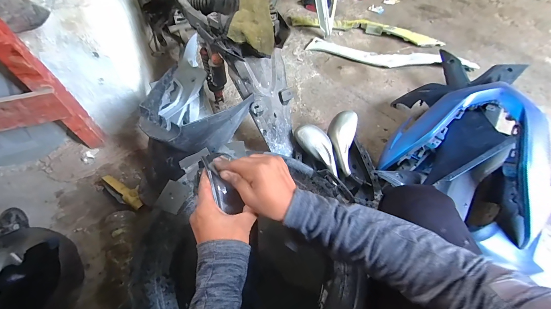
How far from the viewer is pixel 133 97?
83.1cm

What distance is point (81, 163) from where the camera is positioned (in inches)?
33.81

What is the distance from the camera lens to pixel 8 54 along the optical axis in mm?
562

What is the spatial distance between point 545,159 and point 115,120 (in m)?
1.332

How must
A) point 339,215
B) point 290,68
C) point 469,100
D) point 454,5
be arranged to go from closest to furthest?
point 339,215
point 469,100
point 290,68
point 454,5

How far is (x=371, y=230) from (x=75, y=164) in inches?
39.23

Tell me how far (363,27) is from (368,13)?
19.2 cm

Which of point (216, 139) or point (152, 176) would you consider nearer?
point (216, 139)

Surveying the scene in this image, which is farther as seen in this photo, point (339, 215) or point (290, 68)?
point (290, 68)

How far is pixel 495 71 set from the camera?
953 millimetres

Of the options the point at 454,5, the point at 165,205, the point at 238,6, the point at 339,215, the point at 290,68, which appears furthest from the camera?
the point at 454,5

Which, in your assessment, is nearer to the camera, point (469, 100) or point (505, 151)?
point (505, 151)

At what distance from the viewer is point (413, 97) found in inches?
38.25

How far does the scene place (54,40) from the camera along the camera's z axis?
0.627 m

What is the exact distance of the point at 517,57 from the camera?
1309 mm

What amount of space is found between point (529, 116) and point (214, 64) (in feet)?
3.115

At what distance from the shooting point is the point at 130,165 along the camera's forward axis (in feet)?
2.900

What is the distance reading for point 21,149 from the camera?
2.682ft

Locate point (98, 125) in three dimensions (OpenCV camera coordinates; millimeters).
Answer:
(-618, -100, 852)

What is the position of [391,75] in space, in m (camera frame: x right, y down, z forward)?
(0.552, -0.376, 1.165)

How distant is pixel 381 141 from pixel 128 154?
0.979 meters

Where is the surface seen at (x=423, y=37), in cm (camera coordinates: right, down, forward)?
(77.3, -61.2, 127.3)

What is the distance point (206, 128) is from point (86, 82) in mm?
409
